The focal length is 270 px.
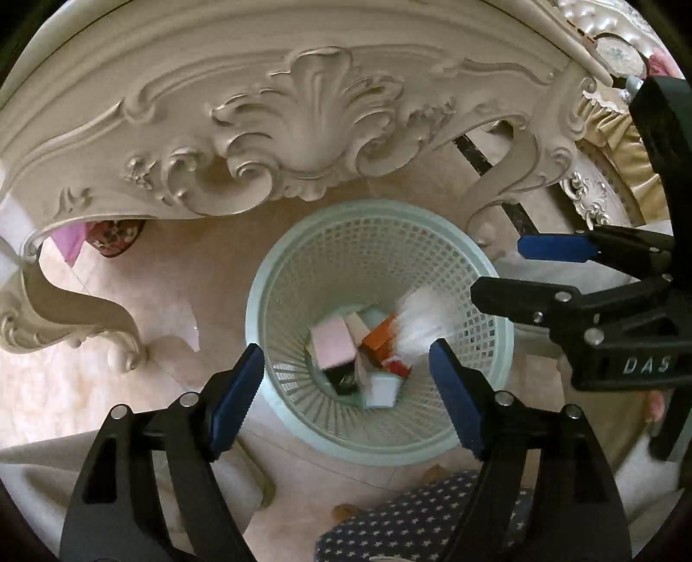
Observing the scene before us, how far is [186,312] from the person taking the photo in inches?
16.48

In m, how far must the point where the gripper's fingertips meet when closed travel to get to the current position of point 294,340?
0.188

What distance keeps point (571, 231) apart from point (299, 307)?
863 mm

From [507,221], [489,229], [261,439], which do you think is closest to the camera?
[261,439]

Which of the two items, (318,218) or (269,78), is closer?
(269,78)

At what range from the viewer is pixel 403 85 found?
14.1 centimetres

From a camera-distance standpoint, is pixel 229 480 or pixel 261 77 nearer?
pixel 261 77

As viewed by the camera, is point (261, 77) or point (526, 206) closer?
point (261, 77)

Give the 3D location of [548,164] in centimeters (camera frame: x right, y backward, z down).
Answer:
(29.3, -27.4, -16.8)

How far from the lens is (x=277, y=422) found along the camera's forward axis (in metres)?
0.367

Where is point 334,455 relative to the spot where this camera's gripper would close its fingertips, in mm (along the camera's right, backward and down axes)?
(-8, -38, 96)

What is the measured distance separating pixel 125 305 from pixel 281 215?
0.383 metres

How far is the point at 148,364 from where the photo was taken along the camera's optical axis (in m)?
0.370

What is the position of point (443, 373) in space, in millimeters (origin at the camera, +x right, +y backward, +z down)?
(39, -96, 36)

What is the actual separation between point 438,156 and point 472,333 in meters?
0.560

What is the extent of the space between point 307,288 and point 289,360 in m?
0.087

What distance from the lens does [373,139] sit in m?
0.177

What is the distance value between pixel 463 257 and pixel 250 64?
26.1cm

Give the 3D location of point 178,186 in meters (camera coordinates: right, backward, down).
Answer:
(-0.112, -0.145, -0.063)

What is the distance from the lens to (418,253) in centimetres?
30.7

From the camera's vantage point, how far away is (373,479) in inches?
13.47

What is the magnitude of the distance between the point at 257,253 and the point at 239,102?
38.3 cm

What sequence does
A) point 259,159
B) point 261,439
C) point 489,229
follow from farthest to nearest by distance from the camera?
point 489,229
point 261,439
point 259,159

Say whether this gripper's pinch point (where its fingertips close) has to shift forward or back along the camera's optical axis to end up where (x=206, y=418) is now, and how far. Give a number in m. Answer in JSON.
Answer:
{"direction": "back", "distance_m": 0.065}

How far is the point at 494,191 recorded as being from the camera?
37.5 cm

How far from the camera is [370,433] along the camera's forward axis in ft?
0.724

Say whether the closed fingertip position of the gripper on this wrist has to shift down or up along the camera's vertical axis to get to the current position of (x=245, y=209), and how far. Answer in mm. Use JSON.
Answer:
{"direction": "up", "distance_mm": 89}
